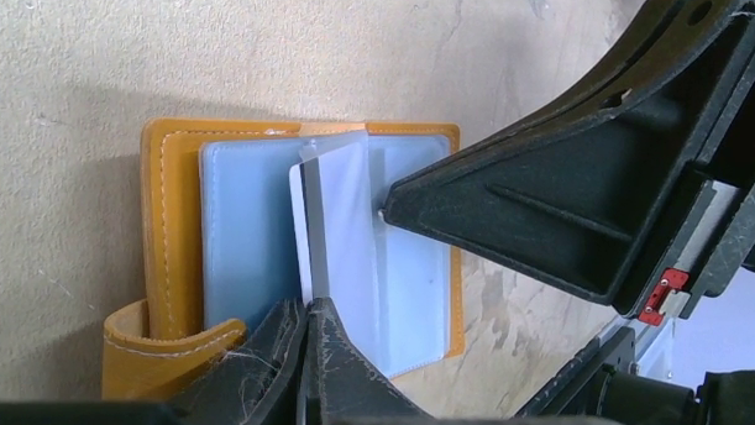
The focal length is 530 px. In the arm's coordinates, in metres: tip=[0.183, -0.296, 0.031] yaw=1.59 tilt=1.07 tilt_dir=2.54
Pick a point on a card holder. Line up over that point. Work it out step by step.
Card holder: at (158, 345)
Spot straight below the gripper: (254, 300)
Gap right in the image ≈ -0.050 m
Gap up in the image ≈ 0.001 m
Image right, in the arm's axes = (cos(yaw), sin(yaw)) = (cos(1.59), sin(1.59)) = (-0.019, 1.000)
Image up, in the arm's axes = (-sin(yaw), cos(yaw)) = (-1.000, -0.019)
Move = gap right × image right + gap up × image up = -0.050 × (-0.019, 1.000) + 0.001 × (-1.000, -0.019) = (0.000, -0.050) m
New position = tip + move = (0.183, -0.296) + (0.000, -0.050) = (0.183, -0.346) m
Length of the move = √(0.000² + (-0.050)²) = 0.050 m
Lined up already (within 0.02 m)? 0.050 ≥ 0.02, so no
